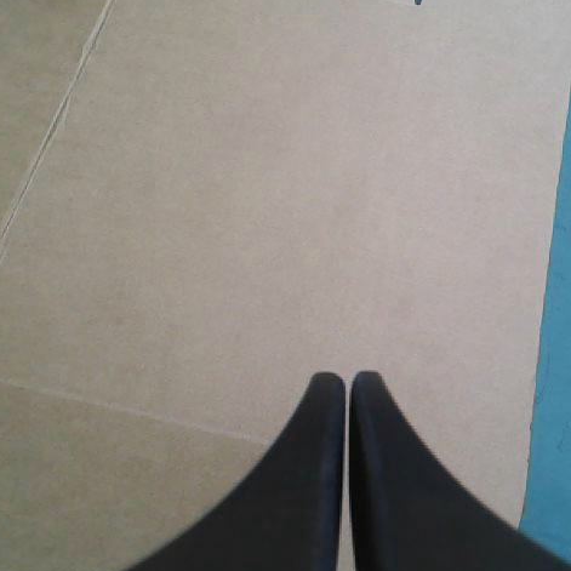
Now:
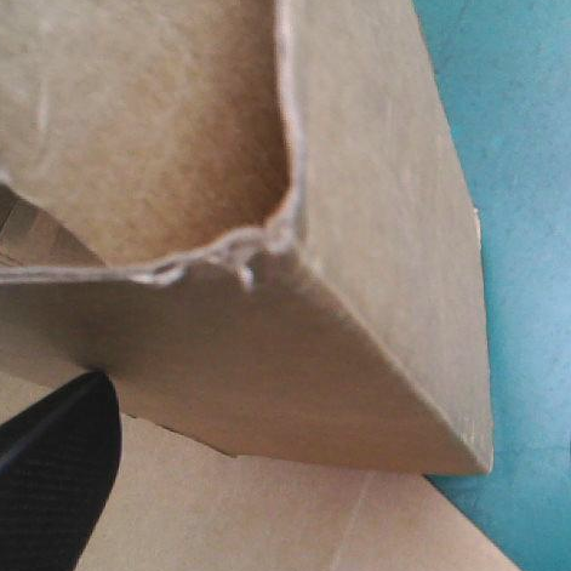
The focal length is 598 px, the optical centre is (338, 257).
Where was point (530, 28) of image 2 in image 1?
out of view
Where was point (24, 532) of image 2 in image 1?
on the gripper
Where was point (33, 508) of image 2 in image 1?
on the gripper
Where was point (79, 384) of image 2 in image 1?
on the gripper
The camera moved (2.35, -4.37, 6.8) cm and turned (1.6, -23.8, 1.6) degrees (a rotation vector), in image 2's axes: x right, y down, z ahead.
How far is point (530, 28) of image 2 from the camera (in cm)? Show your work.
Same point in image 1: out of view, so can't triangulate
Depth by eye ≈ 29.5 cm
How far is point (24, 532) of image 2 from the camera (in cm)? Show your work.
Same point in image 1: it moves with the camera, so can't triangulate
Depth by eye ≈ 8.9 cm
